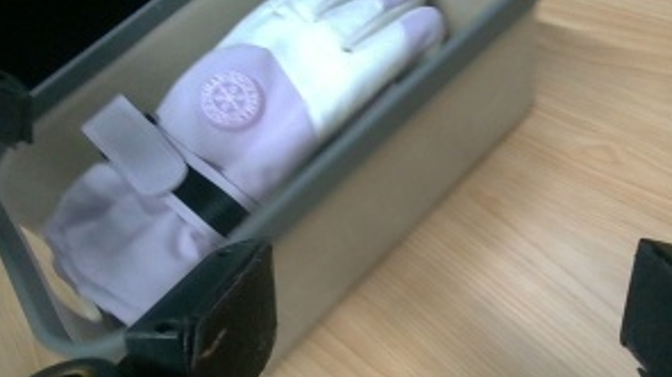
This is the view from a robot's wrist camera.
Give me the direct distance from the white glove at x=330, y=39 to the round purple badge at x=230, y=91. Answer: 2.2 inches
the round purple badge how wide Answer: 1.1 inches
